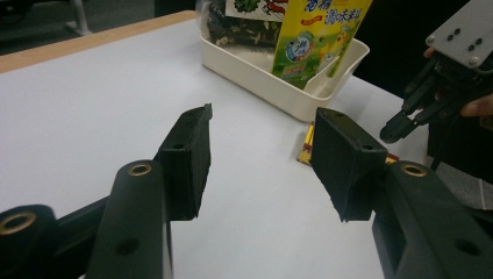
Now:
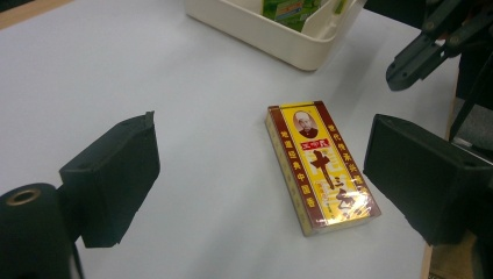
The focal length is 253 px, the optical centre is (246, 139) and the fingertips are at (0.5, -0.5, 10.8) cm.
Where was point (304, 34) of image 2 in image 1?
[305, 92]
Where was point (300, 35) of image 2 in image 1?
[302, 93]
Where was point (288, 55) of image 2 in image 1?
[291, 107]
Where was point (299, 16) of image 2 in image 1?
[300, 77]
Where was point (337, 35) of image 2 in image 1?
[332, 95]
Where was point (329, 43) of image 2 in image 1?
[326, 101]
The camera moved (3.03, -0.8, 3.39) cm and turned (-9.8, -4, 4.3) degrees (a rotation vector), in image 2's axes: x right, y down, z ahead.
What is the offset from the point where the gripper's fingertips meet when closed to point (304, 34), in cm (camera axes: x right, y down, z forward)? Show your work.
In image 1: (305, 92)
Lens distortion: small
Corrected for the turn = (305, 92) rotated by (9.8, 4, -4.3) degrees = (322, 39)
Parallax in x = 322 - 304 = 18 px
Pixels from centre = 322 - 246 = 76 px
Depth = (focal length × move right - pixels from centre × move ahead) / parallax = (253 × 3.03 - 76 × 3.39) / 18 = (766.59 - 257.64) / 18 = 508.95 / 18 = 28.3 cm
Right of the camera ≈ 6.5 cm
Down from the camera ≈ -11.9 cm
From the fingertips = (right, down, depth) - fingertips = (6.5, -11.9, 28.3) - (0.5, -0.5, 10.8) = (6.0, -11.4, 17.5) cm
Between the fingers? no
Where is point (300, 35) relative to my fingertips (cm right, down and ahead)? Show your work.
In image 1: (302, 93)
Lens distortion: small
Corrected for the turn = (302, 93) rotated by (9.8, 4, -4.3) degrees = (319, 40)
Parallax in x = 319 - 300 = 19 px
Pixels from centre = 319 - 246 = 73 px
Depth = (focal length × move right - pixels from centre × move ahead) / parallax = (253 × 3.03 - 73 × 3.39) / 19 = (766.59 - 247.47) / 19 = 519.12 / 19 = 27.3 cm
Right of the camera = (x - centre x) × depth / focal length = (300 - 246) × 27.3 / 253 = 5.8 cm
Down from the camera = (y - centre y) × depth / focal length = (35 - 139) × 27.3 / 253 = -11.2 cm
From the fingertips = (right, down, depth) - fingertips = (5.8, -11.2, 27.3) - (0.5, -0.5, 10.8) = (5.3, -10.7, 16.5) cm
Between the fingers? no
